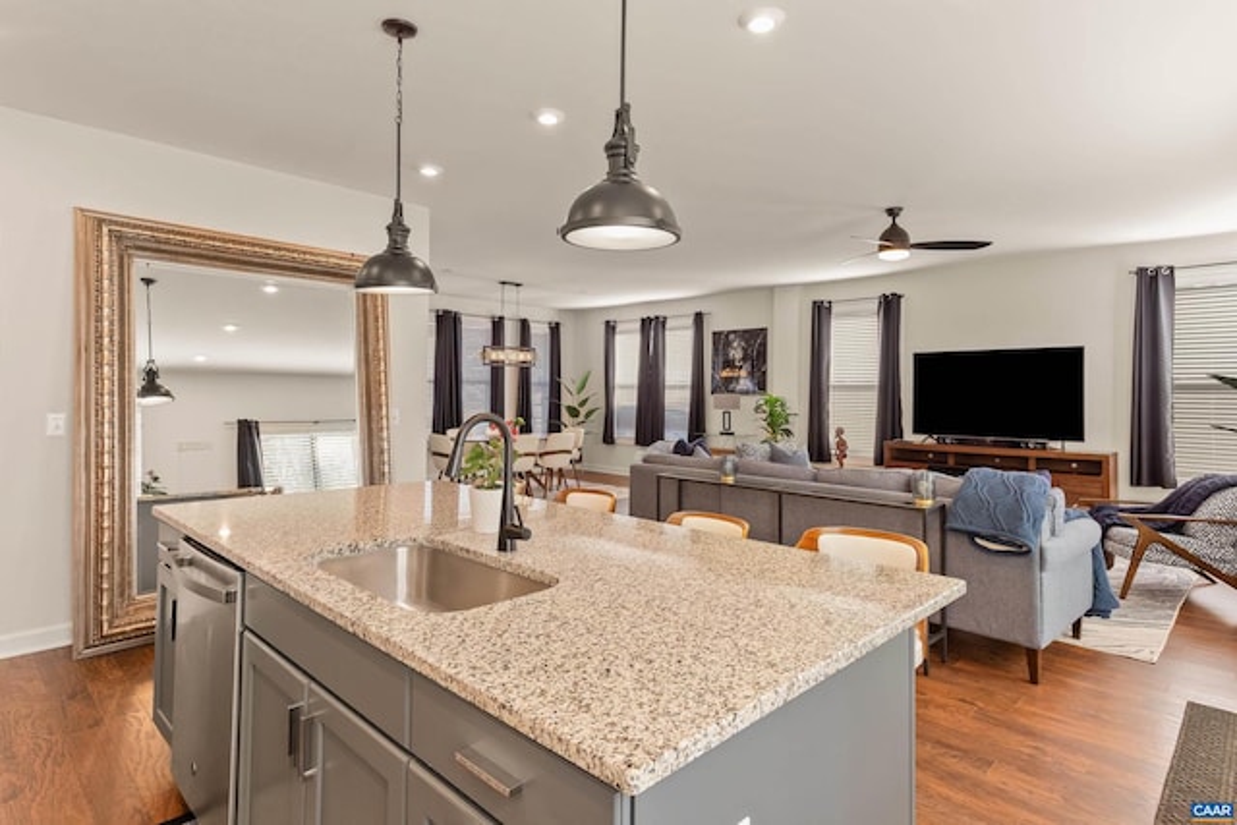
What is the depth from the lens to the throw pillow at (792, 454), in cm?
548.8
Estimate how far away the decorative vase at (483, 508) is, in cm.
203.1
